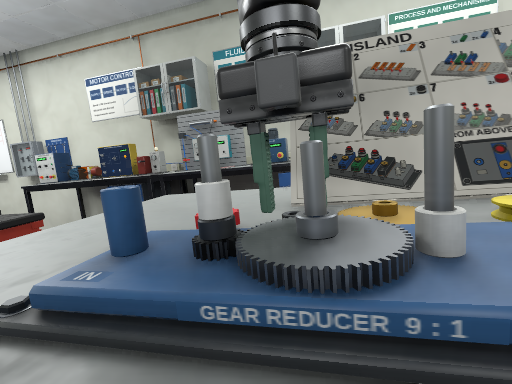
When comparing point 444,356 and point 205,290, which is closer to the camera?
point 444,356

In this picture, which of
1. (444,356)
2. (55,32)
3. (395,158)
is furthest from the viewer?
(55,32)

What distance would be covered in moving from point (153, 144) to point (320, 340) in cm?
372.1

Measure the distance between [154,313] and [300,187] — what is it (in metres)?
0.30

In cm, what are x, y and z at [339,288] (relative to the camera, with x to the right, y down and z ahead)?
(3.4, 3.9, 10.6)

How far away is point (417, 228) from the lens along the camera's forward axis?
13.2 cm

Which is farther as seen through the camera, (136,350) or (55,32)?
(55,32)

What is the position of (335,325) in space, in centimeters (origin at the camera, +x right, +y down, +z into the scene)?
(3.0, 5.0, 9.7)

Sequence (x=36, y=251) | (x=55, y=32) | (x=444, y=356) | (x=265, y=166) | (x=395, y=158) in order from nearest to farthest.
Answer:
(x=444, y=356) < (x=265, y=166) < (x=36, y=251) < (x=395, y=158) < (x=55, y=32)

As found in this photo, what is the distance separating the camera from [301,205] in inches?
15.06

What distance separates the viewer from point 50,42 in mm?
3631

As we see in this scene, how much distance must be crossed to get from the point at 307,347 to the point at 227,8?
3615 millimetres

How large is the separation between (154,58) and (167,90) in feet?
2.20

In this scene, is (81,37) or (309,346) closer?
(309,346)

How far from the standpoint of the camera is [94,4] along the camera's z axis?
290.6 cm

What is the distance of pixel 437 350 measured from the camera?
88 mm

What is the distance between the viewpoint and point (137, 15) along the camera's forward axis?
3197mm

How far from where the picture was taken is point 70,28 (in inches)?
131.32

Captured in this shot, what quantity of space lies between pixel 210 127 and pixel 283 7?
9.099 ft

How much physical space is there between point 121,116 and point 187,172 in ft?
5.59

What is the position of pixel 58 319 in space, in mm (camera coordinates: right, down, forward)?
(-98, 63, 129)

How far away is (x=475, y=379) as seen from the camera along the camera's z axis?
79 mm

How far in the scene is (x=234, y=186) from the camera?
3.29m
